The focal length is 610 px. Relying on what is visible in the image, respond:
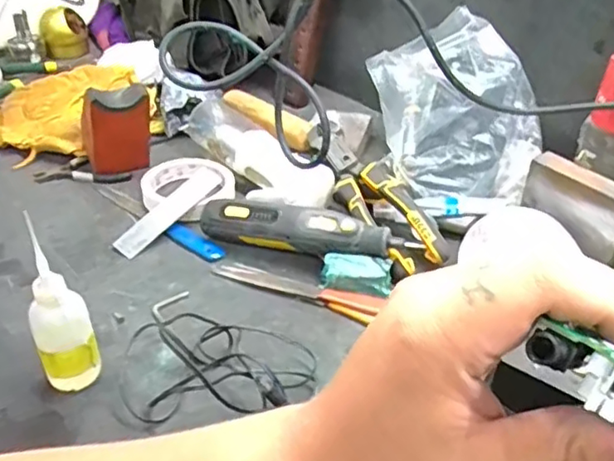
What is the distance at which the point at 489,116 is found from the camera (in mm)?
609

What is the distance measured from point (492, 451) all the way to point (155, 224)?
42.9 cm

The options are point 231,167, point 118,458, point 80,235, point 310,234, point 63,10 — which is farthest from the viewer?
point 63,10

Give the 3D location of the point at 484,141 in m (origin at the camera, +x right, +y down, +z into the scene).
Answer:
(0.179, -0.090, 0.618)

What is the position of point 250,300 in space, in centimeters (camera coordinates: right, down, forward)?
(-4.7, 5.9, 51.8)

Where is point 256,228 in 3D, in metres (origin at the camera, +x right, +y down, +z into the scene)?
(-0.045, -0.002, 0.547)

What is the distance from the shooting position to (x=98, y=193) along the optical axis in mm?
637

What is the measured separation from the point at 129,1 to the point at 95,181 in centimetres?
42.9

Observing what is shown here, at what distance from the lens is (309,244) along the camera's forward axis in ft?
1.754

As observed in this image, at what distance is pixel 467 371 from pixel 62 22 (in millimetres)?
903

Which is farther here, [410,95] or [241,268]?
[410,95]

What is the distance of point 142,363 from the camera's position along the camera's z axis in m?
0.447

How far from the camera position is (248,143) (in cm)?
64.3

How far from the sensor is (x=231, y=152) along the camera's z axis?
64.1 centimetres

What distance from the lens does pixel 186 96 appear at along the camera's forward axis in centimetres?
76.8

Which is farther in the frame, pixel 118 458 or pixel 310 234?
pixel 310 234

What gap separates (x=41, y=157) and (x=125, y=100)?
133 millimetres

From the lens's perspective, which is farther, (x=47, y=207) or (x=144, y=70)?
(x=144, y=70)

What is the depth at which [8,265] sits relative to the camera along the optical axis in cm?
53.7

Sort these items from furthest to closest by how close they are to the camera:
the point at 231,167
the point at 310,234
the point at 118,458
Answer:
the point at 231,167 > the point at 310,234 > the point at 118,458

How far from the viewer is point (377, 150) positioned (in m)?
0.771

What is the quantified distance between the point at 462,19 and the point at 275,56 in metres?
0.242

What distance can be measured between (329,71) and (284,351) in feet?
1.631
